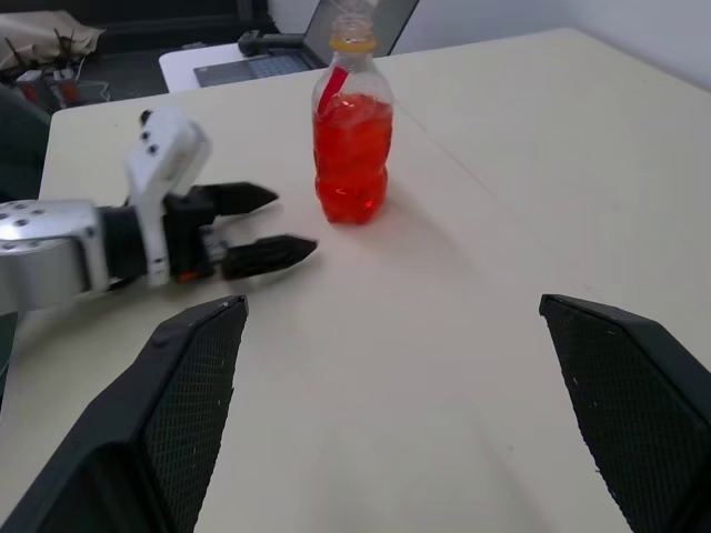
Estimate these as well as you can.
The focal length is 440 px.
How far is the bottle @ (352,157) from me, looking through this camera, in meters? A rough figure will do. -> Maybe 0.34 m.
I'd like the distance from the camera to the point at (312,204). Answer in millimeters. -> I'd estimate 408 mm.
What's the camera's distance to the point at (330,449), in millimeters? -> Depth: 252 mm.
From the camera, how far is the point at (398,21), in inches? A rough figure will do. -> About 30 in.
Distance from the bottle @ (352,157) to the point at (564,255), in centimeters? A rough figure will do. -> About 19 cm apart.
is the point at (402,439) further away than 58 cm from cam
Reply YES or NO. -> NO
